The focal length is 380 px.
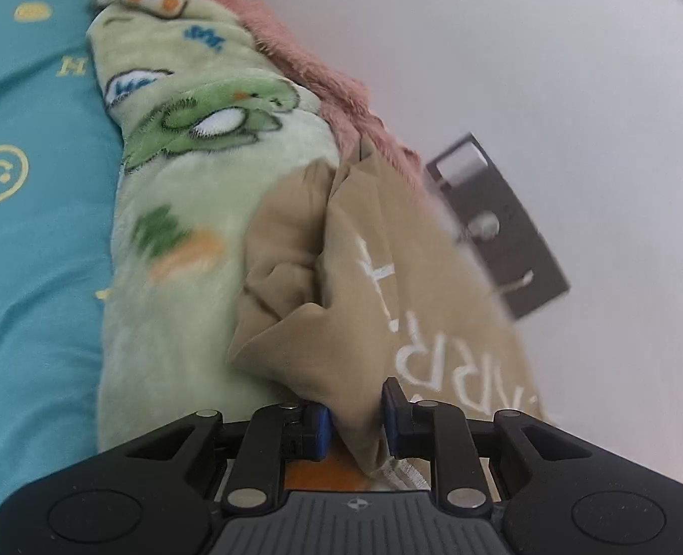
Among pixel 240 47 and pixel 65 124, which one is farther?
pixel 240 47

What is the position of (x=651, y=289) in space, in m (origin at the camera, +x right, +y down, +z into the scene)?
(0.420, 0.008, 0.384)

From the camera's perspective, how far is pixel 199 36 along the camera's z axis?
0.441 m

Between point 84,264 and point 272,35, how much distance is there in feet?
1.459

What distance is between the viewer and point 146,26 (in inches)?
15.91

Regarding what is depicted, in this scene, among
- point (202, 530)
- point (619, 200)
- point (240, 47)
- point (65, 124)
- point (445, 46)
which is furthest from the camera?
point (445, 46)

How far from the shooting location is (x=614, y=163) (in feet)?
1.335

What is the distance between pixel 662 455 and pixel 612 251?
1.067 feet

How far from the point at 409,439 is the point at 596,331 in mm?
472

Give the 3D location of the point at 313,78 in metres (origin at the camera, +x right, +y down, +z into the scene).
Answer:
(-0.040, -0.268, 0.453)

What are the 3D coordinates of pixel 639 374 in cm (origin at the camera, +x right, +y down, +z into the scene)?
(41.6, 13.0, 39.0)

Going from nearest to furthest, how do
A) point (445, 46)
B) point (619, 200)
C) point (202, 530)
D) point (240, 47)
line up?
point (202, 530) → point (619, 200) → point (240, 47) → point (445, 46)

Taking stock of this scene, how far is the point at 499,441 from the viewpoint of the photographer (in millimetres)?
86

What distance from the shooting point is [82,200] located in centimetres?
29.3

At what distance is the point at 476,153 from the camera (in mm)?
520

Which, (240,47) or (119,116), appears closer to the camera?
(119,116)

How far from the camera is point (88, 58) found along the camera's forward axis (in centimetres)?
37.9

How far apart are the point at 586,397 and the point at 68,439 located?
59.6cm

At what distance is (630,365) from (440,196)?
1.248 ft

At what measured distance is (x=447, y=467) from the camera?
2.68 inches

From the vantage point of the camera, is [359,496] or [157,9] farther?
[157,9]

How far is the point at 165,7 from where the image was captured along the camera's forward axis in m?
0.430

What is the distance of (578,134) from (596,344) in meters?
0.302
